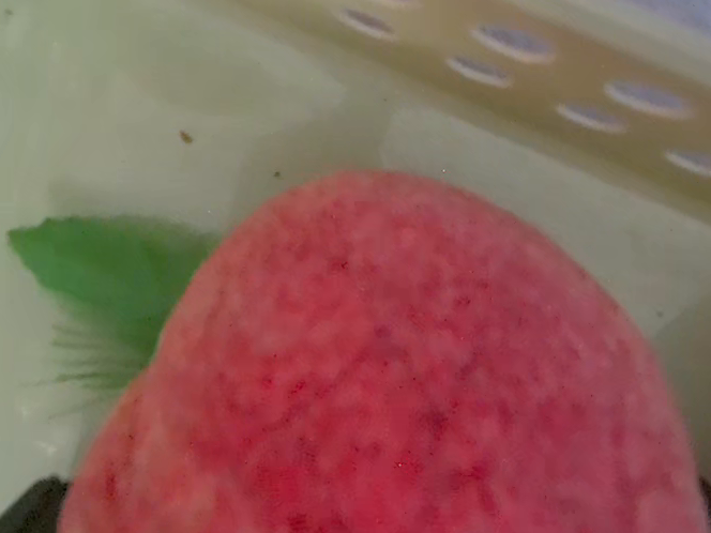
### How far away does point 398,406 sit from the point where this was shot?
Roughly 2.7 in.

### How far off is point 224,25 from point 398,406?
Approximately 2.3 in.

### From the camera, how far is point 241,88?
The camera is 4.0 in from point 241,88.

